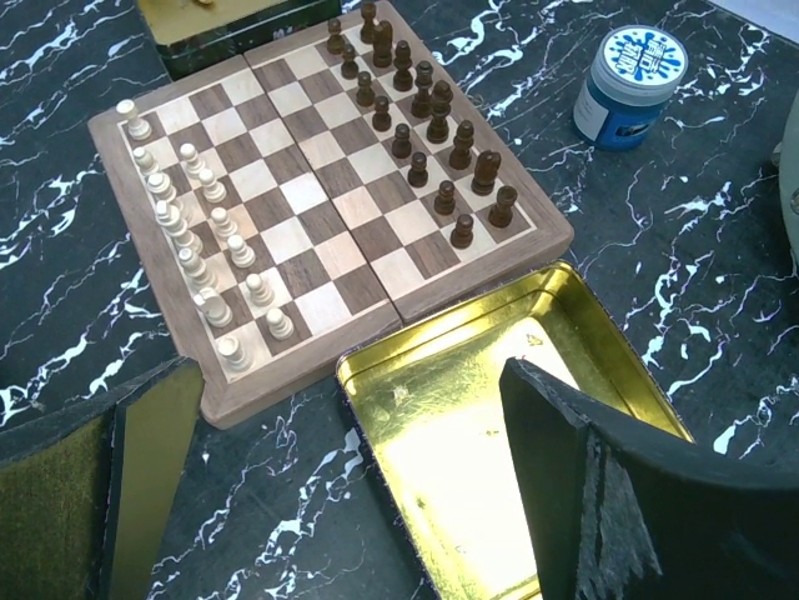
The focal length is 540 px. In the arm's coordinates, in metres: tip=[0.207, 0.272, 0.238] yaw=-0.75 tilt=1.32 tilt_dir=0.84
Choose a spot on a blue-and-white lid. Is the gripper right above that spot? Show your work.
Blue-and-white lid: pixel (632, 80)
Where the gripper would land: (377, 468)
Offset right in the picture ≈ 0.189 m
Offset up in the picture ≈ 0.264 m
Picture right, in the arm's axes = (cos(yaw), sin(yaw)) = (cos(-0.75), sin(-0.75)) = (0.732, -0.682)
Picture up, in the arm's axes = (-sin(yaw), cos(yaw)) = (0.682, 0.732)
Move = offset right × picture right + offset up × picture up = 0.189 × (0.732, -0.682) + 0.264 × (0.682, 0.732) = (0.318, 0.064) m
Target = tip + move = (0.207, 0.272) + (0.318, 0.064) = (0.525, 0.336) m
Length of the move = √(0.318² + 0.064²) = 0.324 m
Lined up (within 0.02 m)? 0.324 ≥ 0.02, so no
